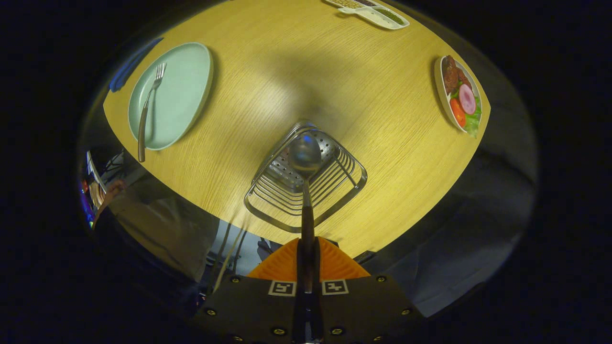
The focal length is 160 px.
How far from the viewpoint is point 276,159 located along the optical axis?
20.7 centimetres

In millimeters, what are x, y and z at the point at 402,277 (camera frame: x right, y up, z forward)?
(368, -458, 419)

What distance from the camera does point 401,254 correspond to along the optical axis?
0.468 m

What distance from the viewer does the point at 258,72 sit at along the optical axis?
0.151 metres

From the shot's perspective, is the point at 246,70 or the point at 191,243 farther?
the point at 191,243

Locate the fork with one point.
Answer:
(142, 132)

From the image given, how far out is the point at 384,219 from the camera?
1.072 ft

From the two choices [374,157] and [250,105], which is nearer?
[250,105]

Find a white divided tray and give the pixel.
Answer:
(373,10)

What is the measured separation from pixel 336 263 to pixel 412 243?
1.895 ft

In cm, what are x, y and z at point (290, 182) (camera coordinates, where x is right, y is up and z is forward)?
(-3.0, -0.8, 24.2)

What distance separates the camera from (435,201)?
330mm

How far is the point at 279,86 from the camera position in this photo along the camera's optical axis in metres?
0.167

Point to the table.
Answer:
(296, 71)

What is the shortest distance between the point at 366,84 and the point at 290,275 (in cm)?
25.3

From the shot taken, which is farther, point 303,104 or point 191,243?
point 191,243

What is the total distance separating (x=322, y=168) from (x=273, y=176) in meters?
0.076

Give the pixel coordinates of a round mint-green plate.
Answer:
[189,86]

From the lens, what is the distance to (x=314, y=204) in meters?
0.279

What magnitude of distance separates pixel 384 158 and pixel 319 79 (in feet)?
0.573

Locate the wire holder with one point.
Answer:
[284, 171]

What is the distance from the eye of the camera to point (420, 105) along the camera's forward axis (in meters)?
0.188
